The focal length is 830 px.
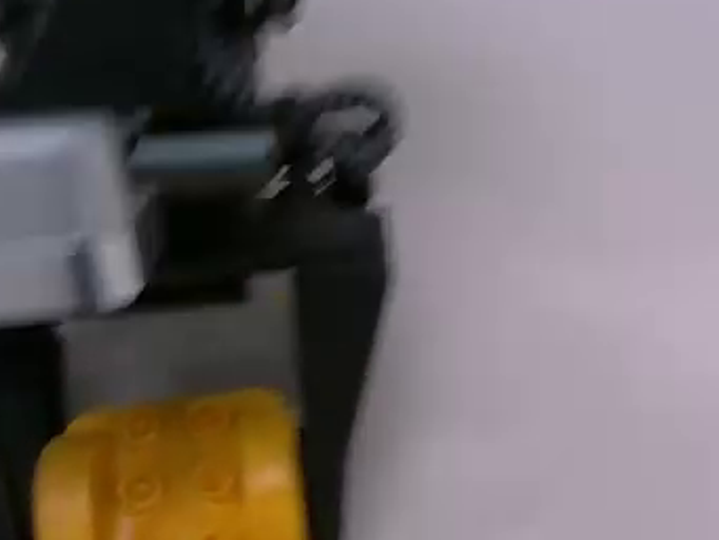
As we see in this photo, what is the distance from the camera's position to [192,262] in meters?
0.167

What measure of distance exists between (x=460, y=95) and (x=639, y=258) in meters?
0.090

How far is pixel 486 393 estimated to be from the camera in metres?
0.231

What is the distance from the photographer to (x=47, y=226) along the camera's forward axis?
0.111 metres

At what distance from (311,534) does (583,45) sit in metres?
0.218

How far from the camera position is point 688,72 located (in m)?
0.308

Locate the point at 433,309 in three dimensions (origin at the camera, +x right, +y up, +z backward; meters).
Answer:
(0.022, -0.012, -0.248)

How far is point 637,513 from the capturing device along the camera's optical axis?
20.9 cm

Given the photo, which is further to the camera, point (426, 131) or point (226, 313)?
point (426, 131)

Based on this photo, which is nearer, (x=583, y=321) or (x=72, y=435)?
(x=72, y=435)

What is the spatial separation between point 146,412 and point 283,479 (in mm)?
37

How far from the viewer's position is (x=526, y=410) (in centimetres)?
22.8

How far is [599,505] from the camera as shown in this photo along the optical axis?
21.1 cm

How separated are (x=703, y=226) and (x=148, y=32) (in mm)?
196

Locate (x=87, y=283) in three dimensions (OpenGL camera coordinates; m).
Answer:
(-0.035, -0.002, -0.115)

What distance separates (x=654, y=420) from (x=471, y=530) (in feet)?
0.204

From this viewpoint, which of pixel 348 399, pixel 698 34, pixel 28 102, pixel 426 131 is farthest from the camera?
pixel 698 34

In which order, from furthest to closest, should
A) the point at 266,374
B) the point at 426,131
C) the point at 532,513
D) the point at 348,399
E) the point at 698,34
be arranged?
the point at 698,34, the point at 426,131, the point at 266,374, the point at 532,513, the point at 348,399

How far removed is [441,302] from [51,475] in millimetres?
117

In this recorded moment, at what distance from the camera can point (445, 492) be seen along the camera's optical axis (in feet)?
0.704

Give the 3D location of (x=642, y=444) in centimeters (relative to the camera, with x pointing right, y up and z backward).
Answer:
(7.9, -4.9, -22.1)

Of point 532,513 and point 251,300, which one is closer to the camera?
point 532,513

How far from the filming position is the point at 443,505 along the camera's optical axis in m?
0.213
